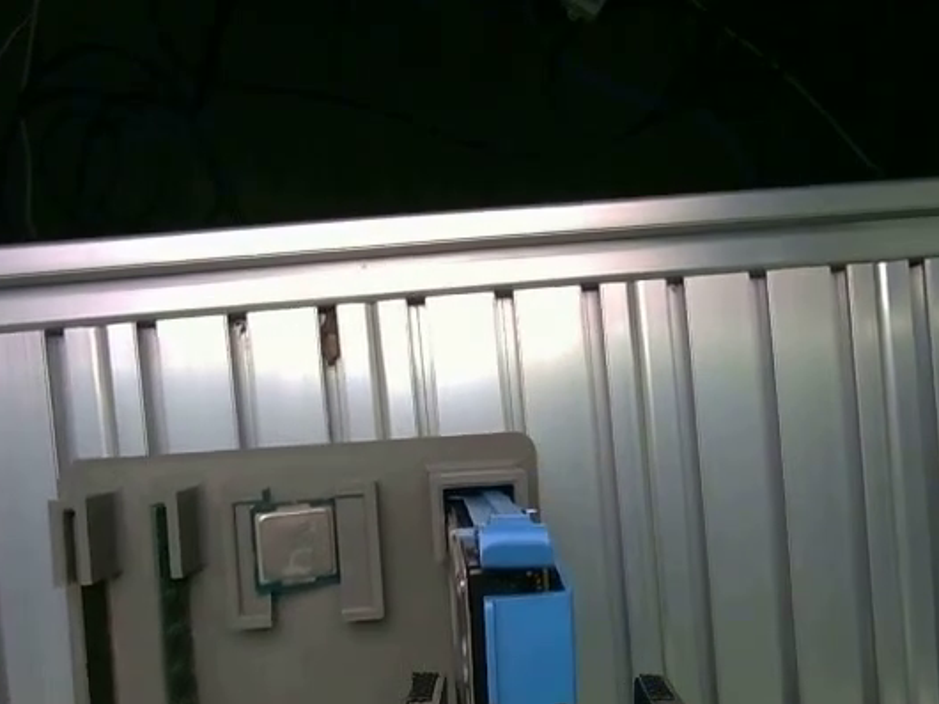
the processor chip - width: 34 mm
the ribbed metal table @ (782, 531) depth (from camera): 328 mm
closest between the disk and the grey holder plate: The disk
